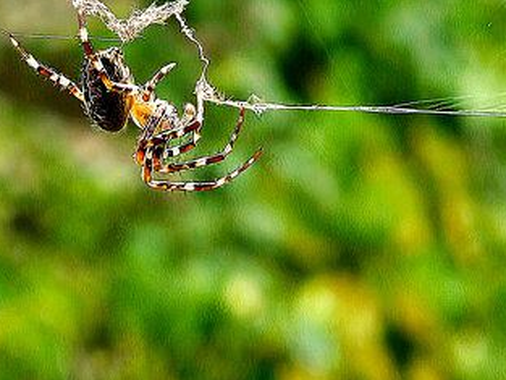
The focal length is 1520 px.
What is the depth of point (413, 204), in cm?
28.4
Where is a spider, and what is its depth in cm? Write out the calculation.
Pixel: (143, 109)
Edge pixels: (10, 38), (230, 180)
Size in pixels = √((230 - 10)² + (180 - 38)²) = 262 px
Actual size ≈ 3.9 cm
Distance from the camera = focal length × actual size / size in pixels = 1520 × 3.9 / 262 = 22.6 cm
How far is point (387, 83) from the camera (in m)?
0.274
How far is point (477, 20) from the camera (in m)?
0.279
